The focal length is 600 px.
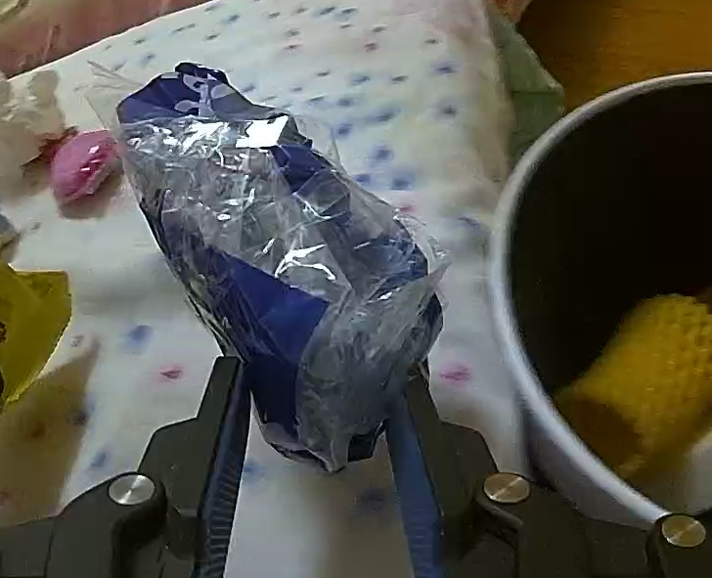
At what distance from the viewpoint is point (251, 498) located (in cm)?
14.4

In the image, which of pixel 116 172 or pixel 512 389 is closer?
pixel 512 389

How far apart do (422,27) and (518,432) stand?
19.1 centimetres

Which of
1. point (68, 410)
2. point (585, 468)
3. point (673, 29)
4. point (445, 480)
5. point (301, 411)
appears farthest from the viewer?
point (673, 29)

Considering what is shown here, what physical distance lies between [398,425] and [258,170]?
5.0 cm

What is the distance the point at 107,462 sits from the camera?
16.2cm

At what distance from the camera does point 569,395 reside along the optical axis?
0.209 metres

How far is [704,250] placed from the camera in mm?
239

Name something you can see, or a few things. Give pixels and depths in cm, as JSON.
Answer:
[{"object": "yellow sponge", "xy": [655, 381], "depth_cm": 19.9}]

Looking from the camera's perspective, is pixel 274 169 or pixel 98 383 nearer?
pixel 274 169

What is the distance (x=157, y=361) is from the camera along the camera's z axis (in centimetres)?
18.1

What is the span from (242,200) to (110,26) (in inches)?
31.91

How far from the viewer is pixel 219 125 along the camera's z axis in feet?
0.373

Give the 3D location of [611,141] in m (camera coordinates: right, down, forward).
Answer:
(0.100, -0.055, 0.214)

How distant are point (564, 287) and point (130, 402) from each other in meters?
0.154

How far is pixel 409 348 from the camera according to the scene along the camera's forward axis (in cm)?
9.5

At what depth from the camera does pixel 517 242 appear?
186mm

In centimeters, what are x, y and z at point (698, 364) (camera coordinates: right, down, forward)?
(13.2, 3.2, 20.5)
